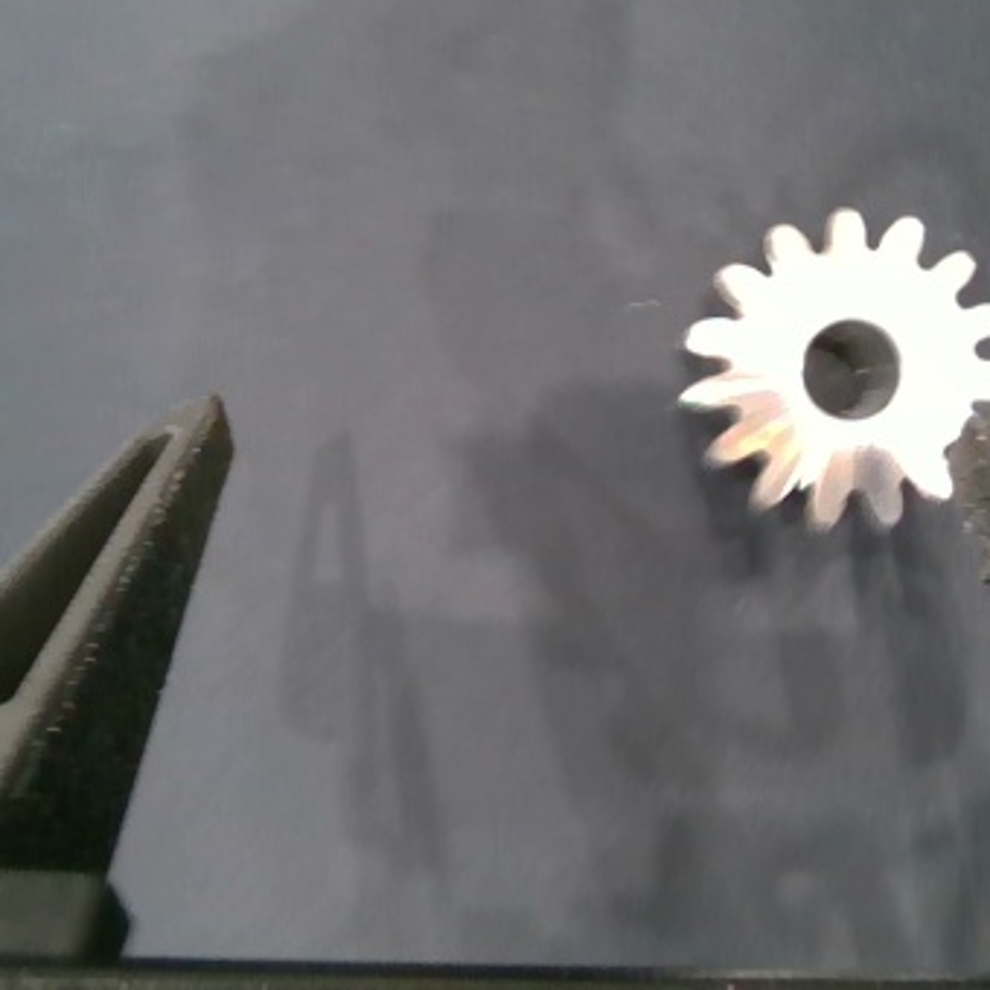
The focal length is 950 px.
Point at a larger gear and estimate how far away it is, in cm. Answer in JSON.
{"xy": [851, 382], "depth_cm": 18.1}
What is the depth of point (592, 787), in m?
0.188
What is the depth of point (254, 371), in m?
0.189
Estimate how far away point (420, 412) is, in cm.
18.7
